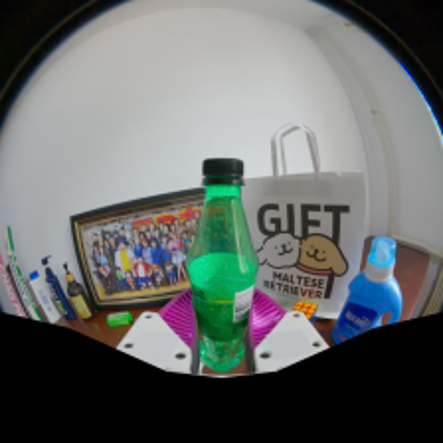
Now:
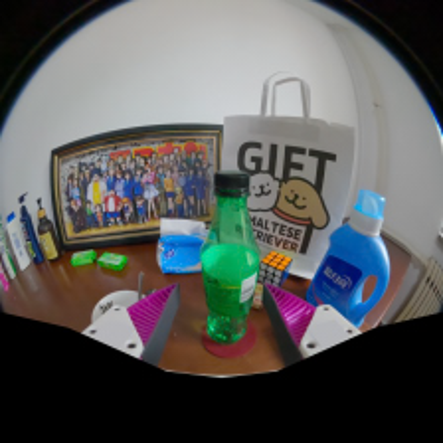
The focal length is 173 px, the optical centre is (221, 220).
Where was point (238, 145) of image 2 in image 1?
[256, 208]
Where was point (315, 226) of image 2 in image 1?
[336, 274]
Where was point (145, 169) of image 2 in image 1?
[170, 236]
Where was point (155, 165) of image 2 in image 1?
[179, 231]
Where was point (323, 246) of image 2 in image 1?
[344, 289]
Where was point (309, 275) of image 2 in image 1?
[334, 315]
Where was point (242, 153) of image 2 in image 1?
[261, 215]
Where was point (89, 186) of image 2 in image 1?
[117, 254]
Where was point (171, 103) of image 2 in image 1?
[183, 166]
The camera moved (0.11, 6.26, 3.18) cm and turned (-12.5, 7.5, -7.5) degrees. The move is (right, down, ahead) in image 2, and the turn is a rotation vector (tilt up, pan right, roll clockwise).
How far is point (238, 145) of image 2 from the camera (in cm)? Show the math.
In image 1: (256, 208)
Lens distortion: too large to triangulate
Estimated depth ≈ 37.5 cm
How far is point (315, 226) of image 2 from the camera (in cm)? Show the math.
In image 1: (336, 274)
Lens distortion: too large to triangulate
Estimated depth ≈ 31.6 cm
